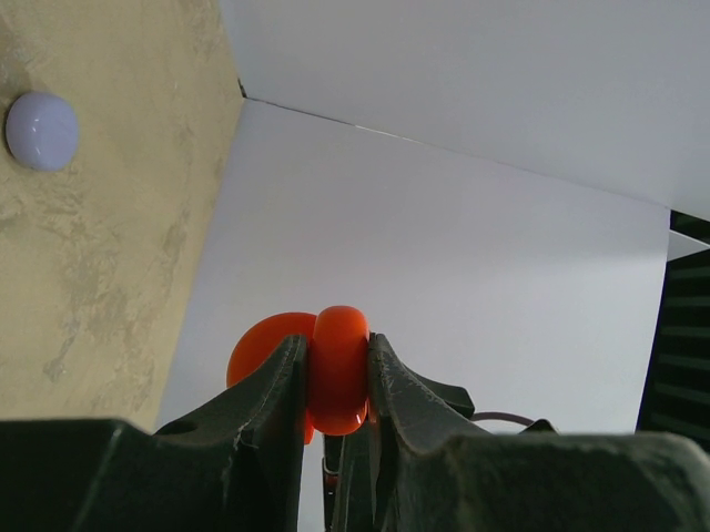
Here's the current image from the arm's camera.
Query: From the camera, how far is point (627,327), in millimeters? Answer in JSON.
Result: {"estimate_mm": 890}
Query: Tell me which of point (255,486) and point (154,193) is more distant from the lens. Answer in JSON.
Result: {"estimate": "point (154,193)"}
Query: Depth of point (692,420) from the viewer, in millimeters? Answer in JSON.
Result: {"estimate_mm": 1998}
Query: What is the depth value of point (635,216), in millimeters? Answer in JSON.
Result: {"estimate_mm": 912}
